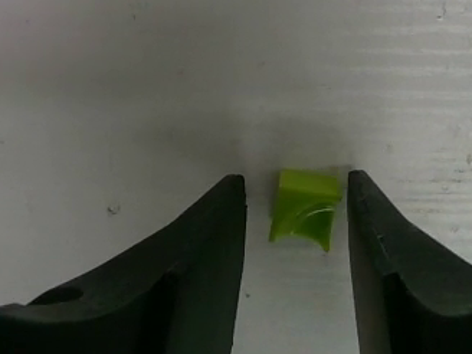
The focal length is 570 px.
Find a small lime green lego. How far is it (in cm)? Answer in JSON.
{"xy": [308, 196], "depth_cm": 14.4}
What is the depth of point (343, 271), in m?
0.16
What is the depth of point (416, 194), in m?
0.15
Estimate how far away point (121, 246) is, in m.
0.16
